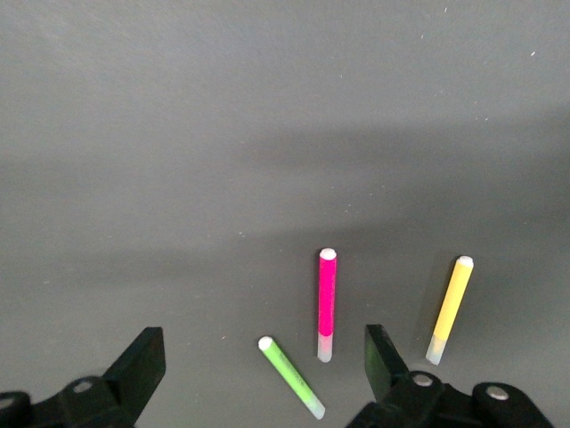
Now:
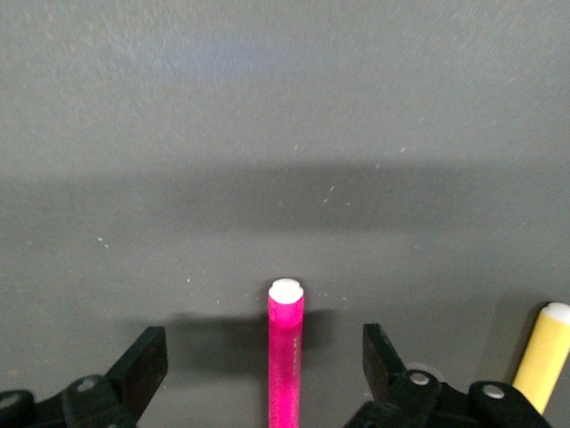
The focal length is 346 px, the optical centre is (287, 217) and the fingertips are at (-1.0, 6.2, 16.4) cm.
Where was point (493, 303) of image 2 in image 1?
[430, 261]
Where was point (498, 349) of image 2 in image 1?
[430, 297]
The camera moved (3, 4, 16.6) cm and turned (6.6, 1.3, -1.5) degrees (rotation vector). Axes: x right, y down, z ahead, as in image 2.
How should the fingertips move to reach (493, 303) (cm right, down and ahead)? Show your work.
In image 1: (430, 261)
Lens distortion: small
Corrected for the turn = (430, 261) rotated by (-6.6, -1.3, 1.5) degrees = (422, 305)
Disparity in x = 422 − 493 = -71 px
Pixels from centre = 422 − 287 = 135 px
Depth = (focal length × move right − pixels from centre × move ahead) / disparity = (346 × 3 − 135 × 16.6) / (-71) = (1038 − 2241) / (-71) = -1203 / (-71) = 16.9 cm
Right of the camera = (x − centre x) × depth / focal length = (493 − 287) × 16.9 / 346 = 10.1 cm
Down from the camera = (y − centre y) × depth / focal length = (303 − 217) × 16.9 / 346 = 4.2 cm
From the fingertips = (right, down, depth) − fingertips = (10.1, 4.2, 16.9) − (-1.0, 6.2, 16.4) = (11.1, -2.0, 0.5) cm
Between the fingers? no
